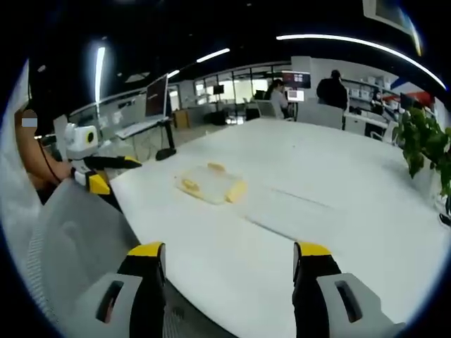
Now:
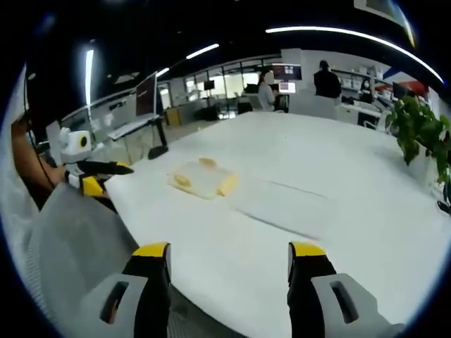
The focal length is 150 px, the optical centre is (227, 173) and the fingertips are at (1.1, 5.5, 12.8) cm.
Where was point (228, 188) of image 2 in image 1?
[236, 194]
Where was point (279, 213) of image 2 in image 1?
[286, 221]
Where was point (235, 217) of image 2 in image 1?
[242, 225]
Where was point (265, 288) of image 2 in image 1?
[268, 294]
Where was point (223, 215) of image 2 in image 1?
[229, 222]
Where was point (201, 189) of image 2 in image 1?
[209, 194]
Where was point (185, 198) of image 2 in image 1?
[192, 202]
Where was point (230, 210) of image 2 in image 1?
[237, 217]
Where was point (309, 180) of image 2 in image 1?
[316, 190]
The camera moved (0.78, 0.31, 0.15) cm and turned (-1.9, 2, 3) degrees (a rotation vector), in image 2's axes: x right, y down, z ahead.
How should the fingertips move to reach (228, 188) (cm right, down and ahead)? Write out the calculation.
Match in image 1: (236, 194)
Lens distortion: small
Without the rotation = (236, 194) rotated by (1.9, -2, -3) degrees = (232, 189)
Parallax in x = 232 - 228 = 4 px, too small to triangulate
Depth ~ 33.4 cm
Right of the camera ~ 0.1 cm
Down from the camera ~ 3.2 cm
Offset = (right, down, depth) - fingertips = (0.1, 3.2, 33.4) - (1.1, 5.5, 12.8) = (-1.0, -2.3, 20.6) cm
Between the fingers? no
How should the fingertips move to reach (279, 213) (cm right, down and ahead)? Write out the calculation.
Match in image 1: (286, 221)
Lens distortion: small
Without the rotation = (286, 221) rotated by (1.9, -2, -3) degrees = (282, 212)
Parallax in x = 282 - 279 = 3 px, too small to triangulate
Depth ~ 25.2 cm
Right of the camera ~ 9.3 cm
Down from the camera ~ 7.1 cm
Offset = (right, down, depth) - fingertips = (9.3, 7.1, 25.2) - (1.1, 5.5, 12.8) = (8.2, 1.6, 12.4) cm
Between the fingers? no
